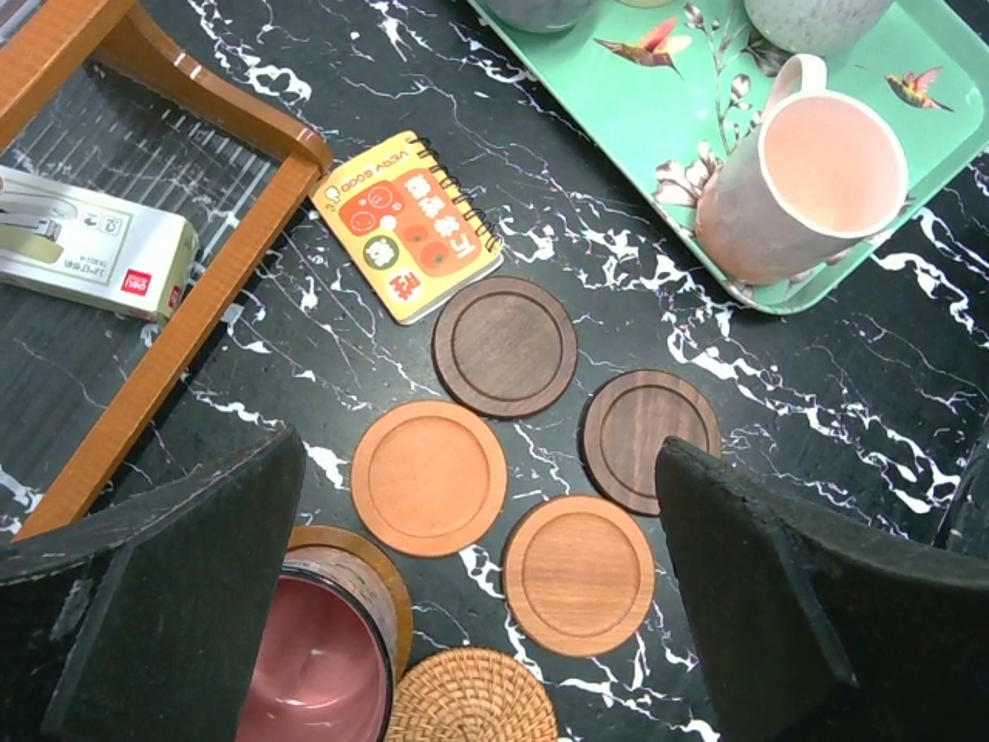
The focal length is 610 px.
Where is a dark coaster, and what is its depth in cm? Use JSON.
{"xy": [504, 347], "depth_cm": 37.1}
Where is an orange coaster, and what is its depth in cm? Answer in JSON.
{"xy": [428, 476], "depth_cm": 34.8}
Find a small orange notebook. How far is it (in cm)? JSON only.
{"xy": [407, 223], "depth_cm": 37.3}
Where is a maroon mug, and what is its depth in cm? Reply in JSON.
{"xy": [317, 673], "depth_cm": 31.8}
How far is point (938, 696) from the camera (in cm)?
5.9
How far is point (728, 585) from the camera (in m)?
0.103
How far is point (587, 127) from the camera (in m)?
0.397
